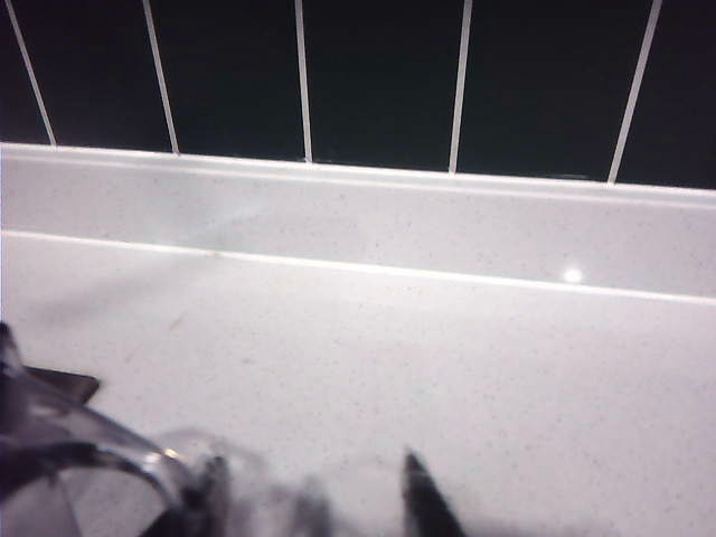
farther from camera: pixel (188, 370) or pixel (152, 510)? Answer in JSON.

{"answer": "pixel (188, 370)"}

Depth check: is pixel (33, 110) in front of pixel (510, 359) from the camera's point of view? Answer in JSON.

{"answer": false}

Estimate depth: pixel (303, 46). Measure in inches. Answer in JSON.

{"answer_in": 9.7}

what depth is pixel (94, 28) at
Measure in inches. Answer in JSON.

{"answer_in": 10.3}

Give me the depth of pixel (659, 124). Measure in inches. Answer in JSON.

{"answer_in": 9.3}

